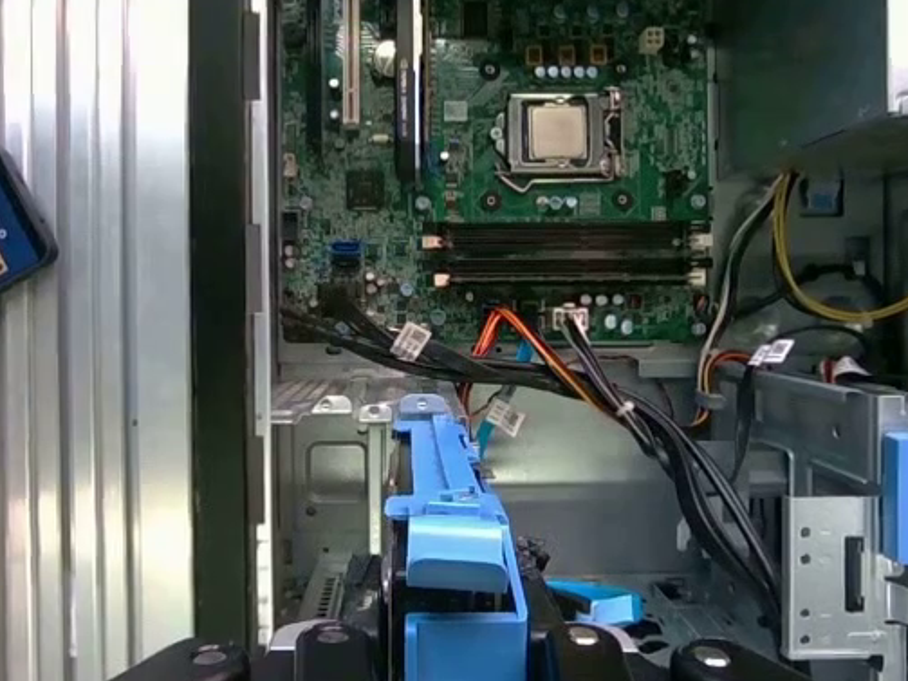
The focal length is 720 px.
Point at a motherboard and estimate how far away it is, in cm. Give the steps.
Position in the image: (495, 129)
Edges: (280, 130), (706, 130)
Size in the image = 706 - 280 = 426 px
Physical size ≈ 24.3 cm
Distance = focal length × physical size / size in the image = 720 × 24.3 / 426 = 41.1 cm
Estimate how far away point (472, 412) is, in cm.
37.3
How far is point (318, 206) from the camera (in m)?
0.41
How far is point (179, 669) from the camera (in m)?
0.10
